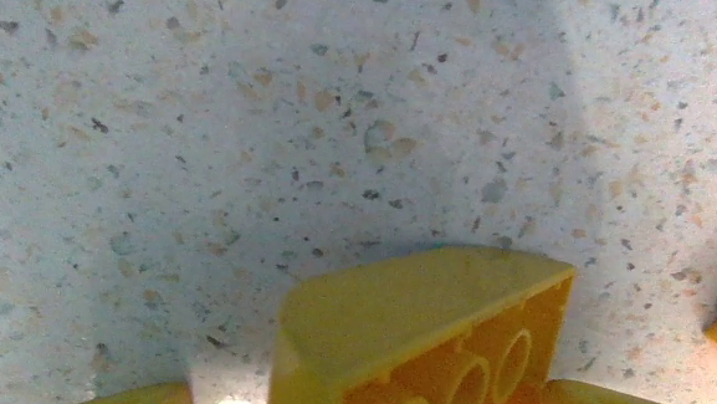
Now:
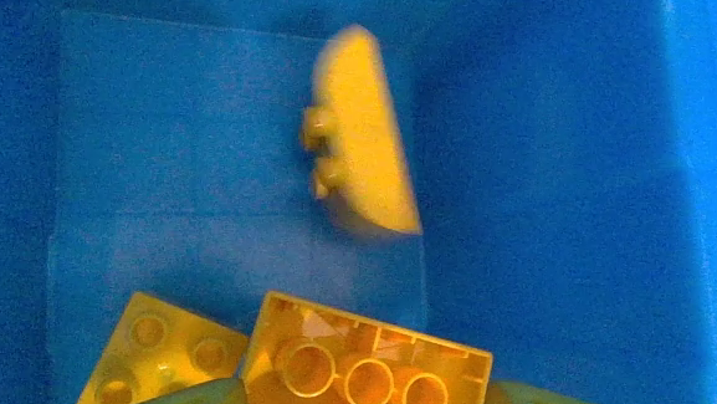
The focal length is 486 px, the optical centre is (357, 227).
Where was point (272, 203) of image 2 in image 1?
out of view
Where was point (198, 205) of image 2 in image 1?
out of view
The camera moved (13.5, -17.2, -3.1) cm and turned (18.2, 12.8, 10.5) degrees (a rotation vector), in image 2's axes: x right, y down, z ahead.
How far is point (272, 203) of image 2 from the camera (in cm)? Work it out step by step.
Same point in image 1: out of view, so can't triangulate
Estimated depth ≈ 17.3 cm
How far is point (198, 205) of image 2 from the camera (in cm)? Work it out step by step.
Same point in image 1: out of view, so can't triangulate
Estimated depth ≈ 16.5 cm
